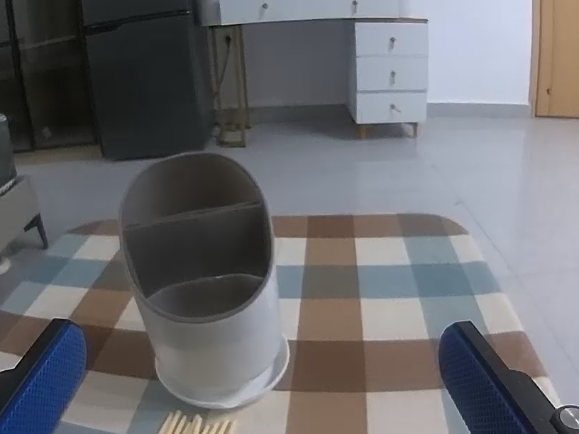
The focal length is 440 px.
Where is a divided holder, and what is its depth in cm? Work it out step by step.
Pixel: (196, 230)
Opposite edges: (184, 154), (220, 408)
Size in pixels = sqrt((220 - 184)**2 + (408 - 154)**2) = 257 px
Real size ~ 20.3 cm
Depth = focal length * real size / size in pixels = 440 * 20.3 / 257 = 34.8 cm
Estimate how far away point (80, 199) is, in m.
1.60
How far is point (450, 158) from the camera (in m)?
1.76
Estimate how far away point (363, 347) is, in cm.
37.7
